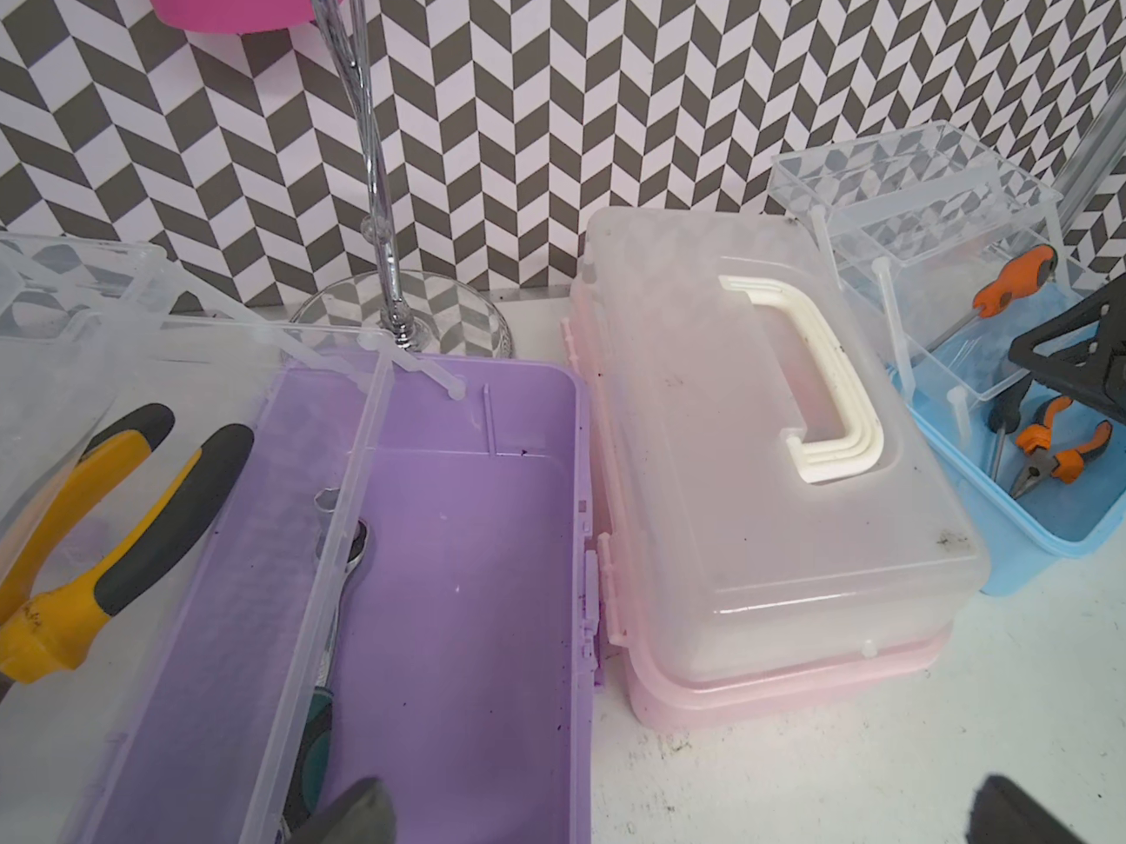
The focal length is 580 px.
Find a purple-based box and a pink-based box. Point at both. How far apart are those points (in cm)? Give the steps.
Purple-based box: pixel (459, 589), depth ≈ 32.4 cm
Pink-based box: pixel (765, 688), depth ≈ 26.6 cm
Difference in the image plane ≈ 15.9 cm
Depth difference = 32.4 − 26.6 = 5.8 cm
Straight-line distance = √(difference in the image plane² + depth difference²) = √(15.9² + 5.8²) = 16.9 cm
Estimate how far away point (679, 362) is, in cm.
29.4
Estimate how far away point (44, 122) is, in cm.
33.6
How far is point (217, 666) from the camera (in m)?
0.214
